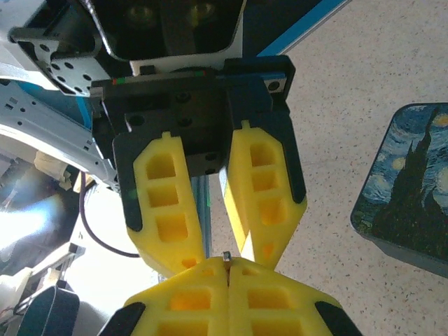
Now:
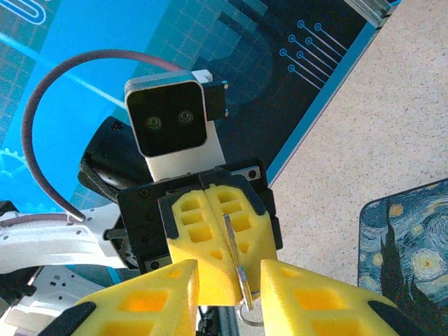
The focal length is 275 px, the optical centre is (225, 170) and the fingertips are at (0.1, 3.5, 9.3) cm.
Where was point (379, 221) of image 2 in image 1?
[416, 126]
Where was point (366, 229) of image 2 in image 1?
[397, 131]
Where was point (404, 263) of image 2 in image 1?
[429, 174]
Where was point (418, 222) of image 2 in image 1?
out of view
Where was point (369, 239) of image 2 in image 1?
[396, 142]
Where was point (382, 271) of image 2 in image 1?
[399, 175]
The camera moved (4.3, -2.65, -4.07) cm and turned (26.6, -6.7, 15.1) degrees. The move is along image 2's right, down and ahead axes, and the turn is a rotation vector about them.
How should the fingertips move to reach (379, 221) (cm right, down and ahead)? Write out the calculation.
In image 1: (416, 126)
Lens distortion: small
Corrected for the turn = (416, 126) rotated by (-26.6, 6.7, -15.1) degrees = (463, 199)
Shift in x = 463 − 379 = 84 px
Pixels from centre = 463 − 225 = 238 px
Depth = (focal length × move right − pixels from centre × move ahead) / shift = (275 × 4.3 − 238 × (-4.07)) / 84 = (1182.5 − (-968.66)) / 84 = 2151.16 / 84 = 25.6 cm
Right of the camera ≈ 14.5 cm
Down from the camera ≈ 4.8 cm
Offset = (right, down, depth) − fingertips = (14.5, 4.8, 25.6) − (0.1, 3.5, 9.3) = (14.4, 1.3, 16.3) cm
Between the fingers? no
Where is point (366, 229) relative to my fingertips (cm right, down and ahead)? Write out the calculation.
In image 1: (397, 131)
Lens distortion: small
Corrected for the turn = (397, 131) rotated by (-26.6, 6.7, -15.1) degrees = (446, 209)
Shift in x = 446 − 366 = 80 px
Pixels from centre = 446 − 225 = 221 px
Depth = (focal length × move right − pixels from centre × move ahead) / shift = (275 × 4.3 − 221 × (-4.07)) / 80 = (1182.5 − (-899.47)) / 80 = 2081.97 / 80 = 26.0 cm
Right of the camera ≈ 13.5 cm
Down from the camera ≈ 5.6 cm
Offset = (right, down, depth) − fingertips = (13.5, 5.6, 26.0) − (0.1, 3.5, 9.3) = (13.4, 2.1, 16.7) cm
Between the fingers? no
